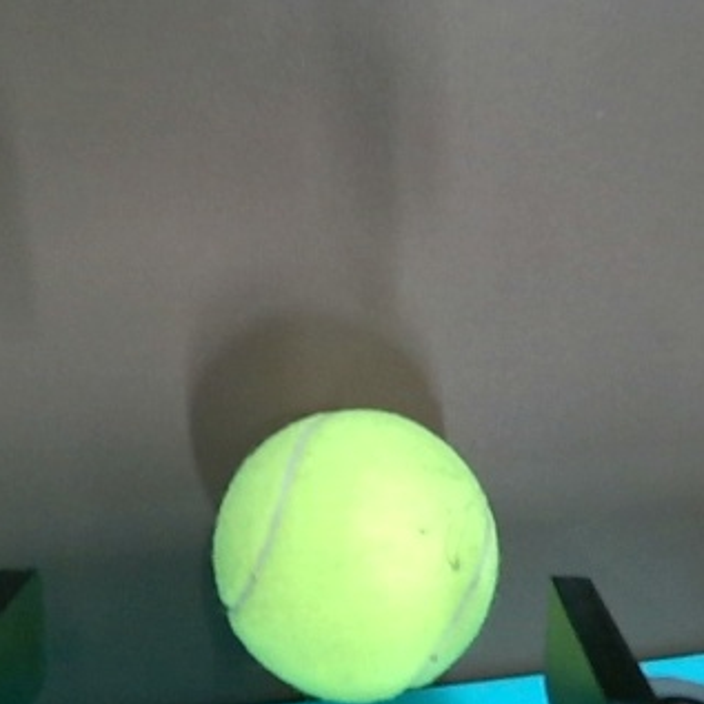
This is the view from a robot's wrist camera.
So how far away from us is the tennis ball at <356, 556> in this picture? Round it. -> 18 cm
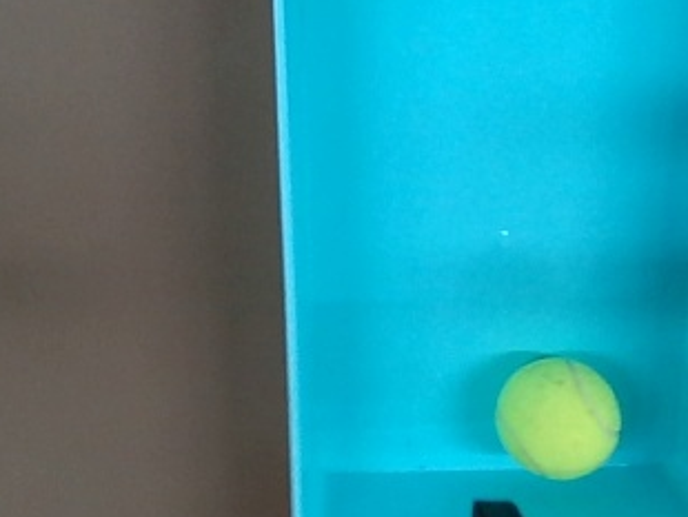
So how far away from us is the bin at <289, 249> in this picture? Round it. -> 39 cm
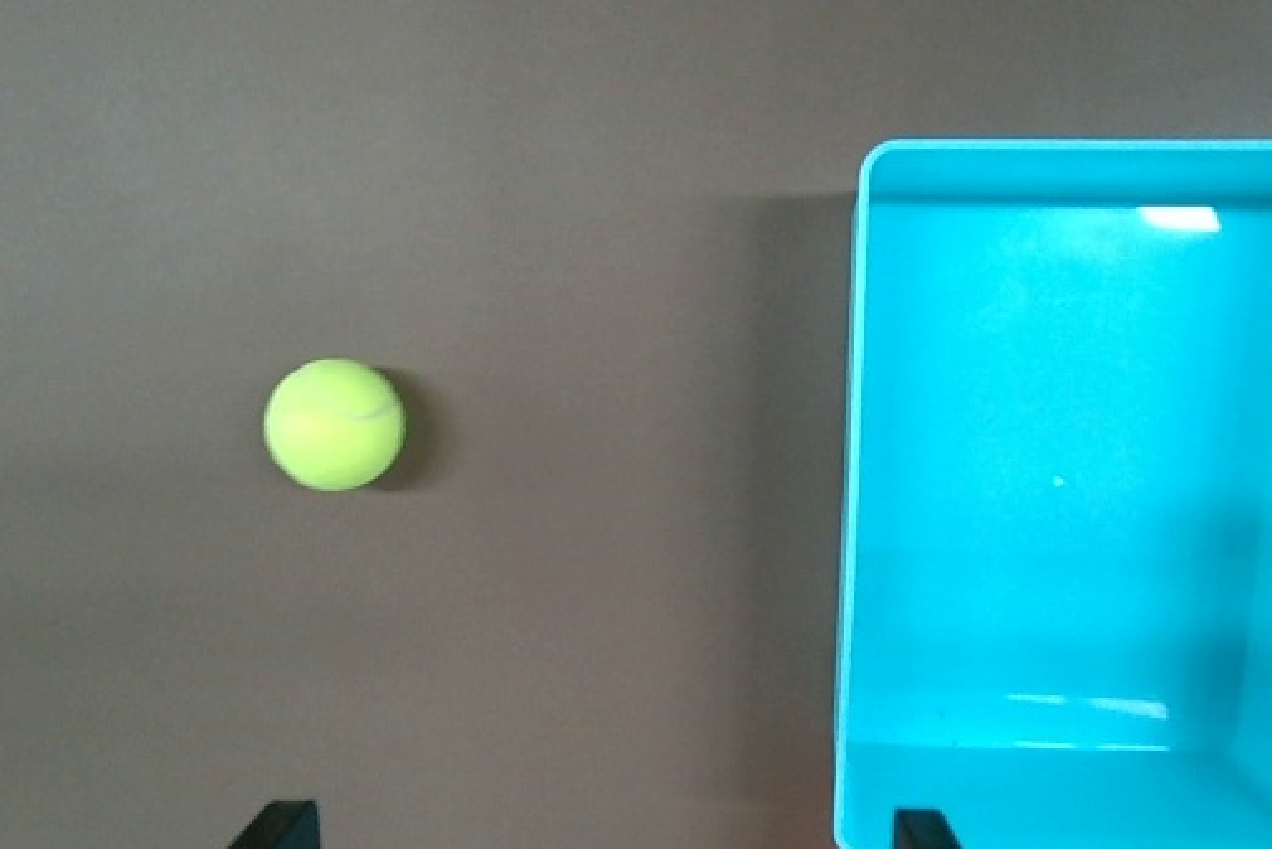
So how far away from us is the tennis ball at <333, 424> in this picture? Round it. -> 48 cm
